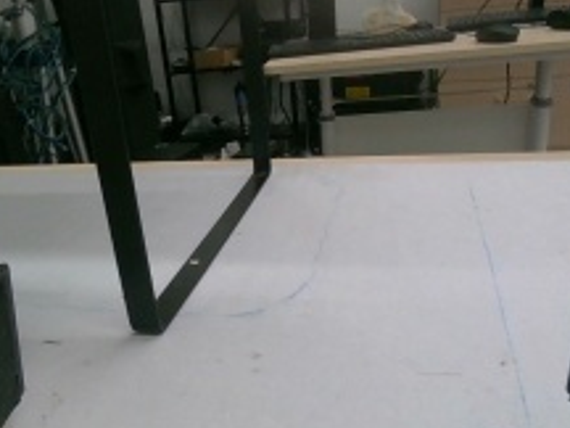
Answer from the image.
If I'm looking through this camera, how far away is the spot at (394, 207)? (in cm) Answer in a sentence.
The spot at (394, 207) is at a depth of 31.0cm.

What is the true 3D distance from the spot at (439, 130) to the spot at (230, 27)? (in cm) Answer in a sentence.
Going straight from the spot at (439, 130) to the spot at (230, 27) covers 180.8cm.

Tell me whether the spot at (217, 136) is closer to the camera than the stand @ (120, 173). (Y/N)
N

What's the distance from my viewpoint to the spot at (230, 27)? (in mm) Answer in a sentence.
The spot at (230, 27) has a depth from the camera of 3114mm.

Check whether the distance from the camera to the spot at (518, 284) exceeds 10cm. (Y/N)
Y

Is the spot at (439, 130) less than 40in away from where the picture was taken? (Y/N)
N

